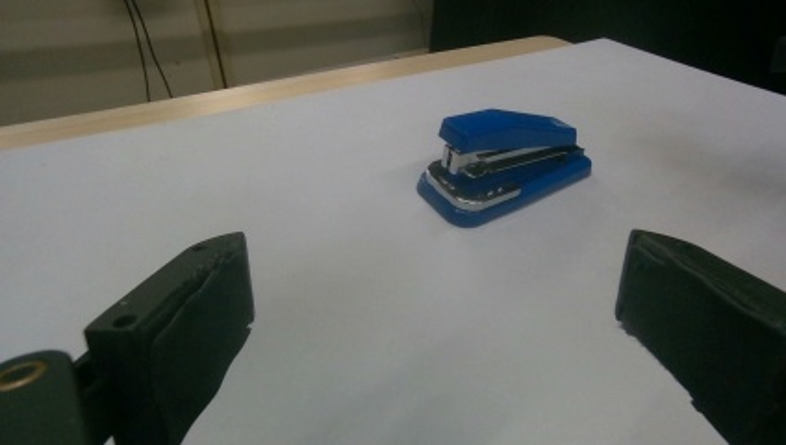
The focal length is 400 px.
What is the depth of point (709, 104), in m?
0.419
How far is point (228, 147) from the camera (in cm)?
31.1
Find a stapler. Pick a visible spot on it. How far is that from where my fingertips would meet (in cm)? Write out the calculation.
Where the fingertips would meet: at (427, 249), depth: about 11.4 cm
Stapler: at (514, 158), depth: about 27.1 cm
Forward = object depth - fingertip depth = 27.1 - 11.4 = 15.7 cm
Right of the fingertips: about 7.2 cm
Down from the fingertips: about -5.1 cm
Distance = sqrt(forward^2 + right^2 + down^2) = sqrt(15.7^2 + 7.2^2 + (-5.1)^2) = 18.0 cm
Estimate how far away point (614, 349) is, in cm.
19.3
